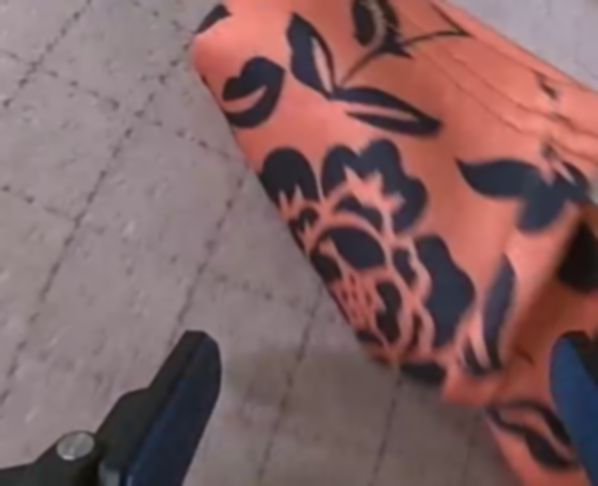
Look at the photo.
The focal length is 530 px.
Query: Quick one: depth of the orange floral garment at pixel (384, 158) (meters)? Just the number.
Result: 0.123
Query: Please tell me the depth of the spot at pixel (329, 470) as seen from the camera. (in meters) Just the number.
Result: 0.130
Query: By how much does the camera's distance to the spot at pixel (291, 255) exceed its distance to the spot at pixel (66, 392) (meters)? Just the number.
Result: 0.032
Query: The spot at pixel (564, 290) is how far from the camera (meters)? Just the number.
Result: 0.128
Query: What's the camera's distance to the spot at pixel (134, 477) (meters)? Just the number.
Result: 0.071
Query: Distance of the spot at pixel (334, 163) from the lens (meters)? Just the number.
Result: 0.129
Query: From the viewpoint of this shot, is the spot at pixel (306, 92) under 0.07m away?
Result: nope
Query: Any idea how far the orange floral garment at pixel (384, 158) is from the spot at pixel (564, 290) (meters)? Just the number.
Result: 0.060
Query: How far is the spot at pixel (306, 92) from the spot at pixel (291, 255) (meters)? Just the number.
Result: 0.043
